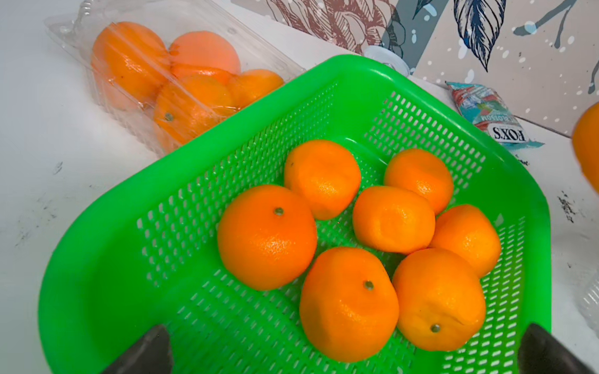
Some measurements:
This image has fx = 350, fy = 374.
Q1. camera to the point at (189, 92) distance pls
Roughly is fine.
A1. 12 in.

Q2. Tell me how far into the scene the point at (198, 323) sits, measured from the camera. Roughly is fine.
A2. 11 in.

Q3. So is the point at (227, 188) further from the camera than 30 in, would you say?
A3. Nope.

